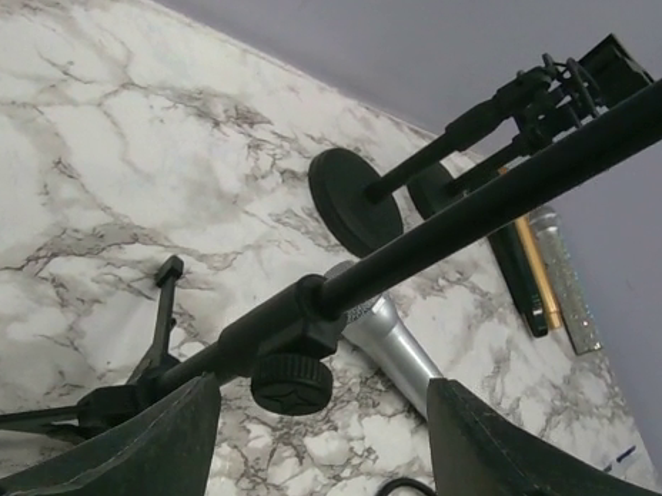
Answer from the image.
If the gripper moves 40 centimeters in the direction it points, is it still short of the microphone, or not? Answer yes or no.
No.
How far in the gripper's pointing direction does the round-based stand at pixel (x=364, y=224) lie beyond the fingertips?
28.8 centimeters.
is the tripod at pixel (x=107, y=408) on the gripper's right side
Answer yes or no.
No.
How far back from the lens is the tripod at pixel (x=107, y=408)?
19.5 centimeters.
